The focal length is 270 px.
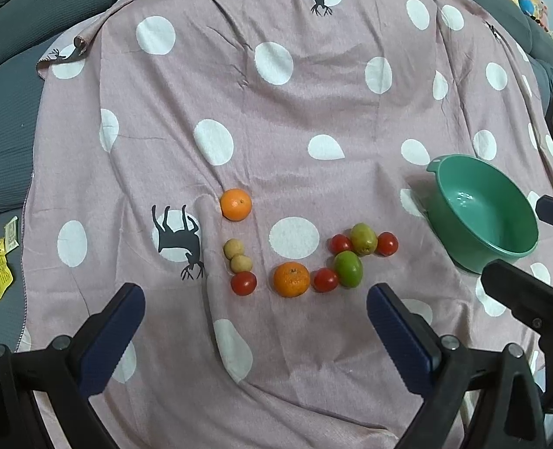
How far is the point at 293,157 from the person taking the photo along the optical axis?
1.398 ft

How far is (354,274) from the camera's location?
301mm

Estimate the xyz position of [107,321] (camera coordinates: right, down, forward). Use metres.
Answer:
(-0.056, 0.034, 0.073)

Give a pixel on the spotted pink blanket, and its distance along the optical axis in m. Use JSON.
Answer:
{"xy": [302, 98], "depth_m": 0.399}

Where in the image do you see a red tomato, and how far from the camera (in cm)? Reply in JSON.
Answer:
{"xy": [244, 282], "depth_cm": 30.1}

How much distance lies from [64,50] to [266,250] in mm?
493

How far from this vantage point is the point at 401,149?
49.2 centimetres

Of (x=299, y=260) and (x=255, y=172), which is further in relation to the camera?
(x=255, y=172)

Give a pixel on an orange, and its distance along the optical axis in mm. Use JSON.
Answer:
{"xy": [235, 205], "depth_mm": 362}

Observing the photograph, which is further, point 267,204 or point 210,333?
point 267,204

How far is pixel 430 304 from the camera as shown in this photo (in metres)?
0.26

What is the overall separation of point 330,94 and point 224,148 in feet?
0.66

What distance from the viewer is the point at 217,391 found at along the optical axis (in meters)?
0.23

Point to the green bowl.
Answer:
[520,247]

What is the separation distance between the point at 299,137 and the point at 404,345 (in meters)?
0.41

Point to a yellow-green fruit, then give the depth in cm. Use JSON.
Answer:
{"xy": [364, 239], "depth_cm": 32.4}

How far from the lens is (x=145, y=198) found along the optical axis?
1.058 feet

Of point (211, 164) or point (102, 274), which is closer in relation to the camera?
point (102, 274)

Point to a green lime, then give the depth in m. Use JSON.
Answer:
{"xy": [347, 268], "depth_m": 0.303}

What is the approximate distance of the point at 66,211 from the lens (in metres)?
0.32

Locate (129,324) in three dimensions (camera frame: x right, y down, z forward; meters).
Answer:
(-0.056, 0.039, 0.087)

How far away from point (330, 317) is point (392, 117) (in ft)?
1.34

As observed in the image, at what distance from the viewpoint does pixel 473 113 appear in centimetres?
45.2
